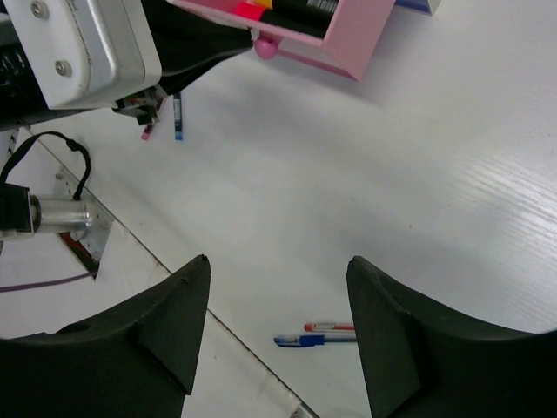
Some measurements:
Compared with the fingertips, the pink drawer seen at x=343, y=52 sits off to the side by 4.5 cm right.
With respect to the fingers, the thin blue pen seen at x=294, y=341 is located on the right.
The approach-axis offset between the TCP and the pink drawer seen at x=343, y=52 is 15.6 cm.
